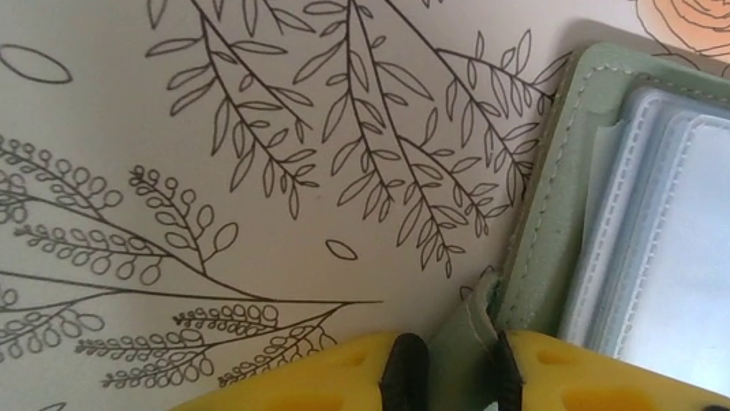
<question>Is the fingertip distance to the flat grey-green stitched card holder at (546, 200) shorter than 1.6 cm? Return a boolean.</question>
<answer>false</answer>
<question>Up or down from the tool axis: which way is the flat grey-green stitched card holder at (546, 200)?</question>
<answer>up</answer>
